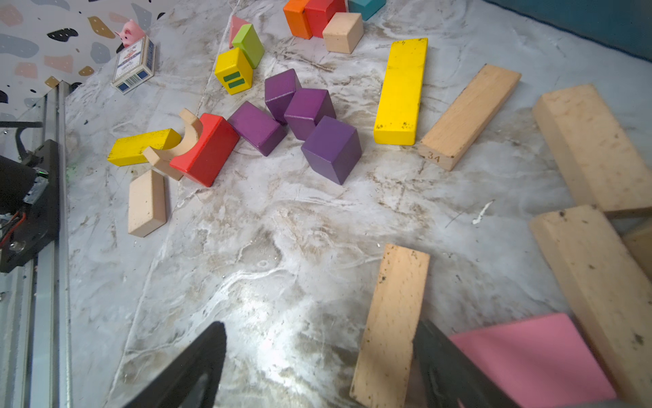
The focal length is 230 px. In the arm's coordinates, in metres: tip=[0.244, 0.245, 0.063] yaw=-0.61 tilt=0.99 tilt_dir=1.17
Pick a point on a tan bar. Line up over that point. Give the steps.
Tan bar: pixel (391, 325)
Spot straight below the gripper: (346, 333)
Offset right in the picture ≈ 0.027 m
Offset up in the picture ≈ 0.004 m
Picture right, in the arm's axes = (cos(yaw), sin(yaw)) = (cos(-0.61), sin(-0.61)) = (0.820, -0.573)
Picture up, in the arm's axes = (-sin(yaw), cos(yaw)) = (0.573, 0.820)
Move = offset right * picture right + offset up * picture up = 0.027 * (0.820, -0.573) + 0.004 * (0.573, 0.820) = (0.024, -0.012) m
New position = tip + move = (0.244, 0.245) + (0.024, -0.012) = (0.268, 0.233) m
Length of the move = sqrt(0.024^2 + (-0.012)^2) = 0.027 m
Lined up before the move (within 0.02 m)? 0.027 >= 0.02, so no
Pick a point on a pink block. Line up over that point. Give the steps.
Pink block: pixel (529, 356)
Spot straight below the gripper: (346, 333)
Offset right in the picture ≈ 0.082 m
Offset up in the picture ≈ -0.007 m
Picture right, in the arm's axes = (cos(yaw), sin(yaw)) = (cos(-0.61), sin(-0.61)) = (0.820, -0.573)
Picture up, in the arm's axes = (-sin(yaw), cos(yaw)) = (0.573, 0.820)
Move = offset right * picture right + offset up * picture up = 0.082 * (0.820, -0.573) + (-0.007) * (0.573, 0.820) = (0.063, -0.053) m
New position = tip + move = (0.244, 0.245) + (0.063, -0.053) = (0.307, 0.192) m
Length of the move = sqrt(0.063^2 + (-0.053)^2) = 0.082 m
Lined up before the move (within 0.02 m)? 0.082 >= 0.02, so no
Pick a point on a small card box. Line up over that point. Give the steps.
Small card box: pixel (136, 65)
Spot straight below the gripper: (346, 333)
Offset right in the picture ≈ -0.300 m
Offset up in the picture ≈ 0.325 m
Picture right, in the arm's axes = (cos(yaw), sin(yaw)) = (cos(-0.61), sin(-0.61)) = (0.820, -0.573)
Picture up, in the arm's axes = (-sin(yaw), cos(yaw)) = (0.573, 0.820)
Move = offset right * picture right + offset up * picture up = -0.300 * (0.820, -0.573) + 0.325 * (0.573, 0.820) = (-0.060, 0.438) m
New position = tip + move = (0.244, 0.245) + (-0.060, 0.438) = (0.184, 0.683) m
Length of the move = sqrt((-0.060)^2 + 0.438^2) = 0.442 m
Lined up before the move (within 0.02 m)? 0.442 >= 0.02, so no
